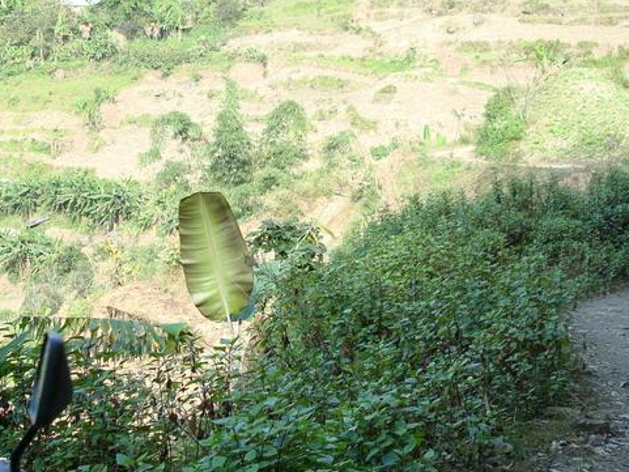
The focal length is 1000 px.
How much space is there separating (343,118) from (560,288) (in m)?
25.5

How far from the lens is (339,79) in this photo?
116 ft

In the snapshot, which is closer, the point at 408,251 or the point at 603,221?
the point at 408,251

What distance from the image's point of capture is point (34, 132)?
35.4m

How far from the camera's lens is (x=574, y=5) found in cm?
3779

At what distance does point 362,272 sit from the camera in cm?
688

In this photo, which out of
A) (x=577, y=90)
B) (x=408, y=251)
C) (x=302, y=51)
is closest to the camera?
(x=408, y=251)

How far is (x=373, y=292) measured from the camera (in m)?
6.06

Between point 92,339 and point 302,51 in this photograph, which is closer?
point 92,339

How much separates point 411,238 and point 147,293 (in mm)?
13179

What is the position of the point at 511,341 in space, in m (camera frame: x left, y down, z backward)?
(-1.06, 0.57, -5.35)

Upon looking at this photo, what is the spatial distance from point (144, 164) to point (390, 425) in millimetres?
27796

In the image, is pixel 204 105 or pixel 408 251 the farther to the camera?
pixel 204 105

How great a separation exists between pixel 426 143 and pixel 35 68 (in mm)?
20046

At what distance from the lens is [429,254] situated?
7432 mm

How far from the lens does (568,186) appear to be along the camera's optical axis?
1892 cm

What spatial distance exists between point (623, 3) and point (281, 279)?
33965mm

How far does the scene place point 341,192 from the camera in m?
25.7

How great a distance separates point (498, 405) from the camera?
5.03 meters

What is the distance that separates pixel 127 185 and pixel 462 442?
25699 millimetres

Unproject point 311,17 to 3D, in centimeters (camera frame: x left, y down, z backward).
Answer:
(11, -917, -4202)

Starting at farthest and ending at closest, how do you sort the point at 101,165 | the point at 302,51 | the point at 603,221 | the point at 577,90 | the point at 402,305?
the point at 302,51
the point at 101,165
the point at 577,90
the point at 603,221
the point at 402,305

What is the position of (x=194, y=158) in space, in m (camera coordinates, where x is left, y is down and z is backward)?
(3.56, -2.29, -30.01)
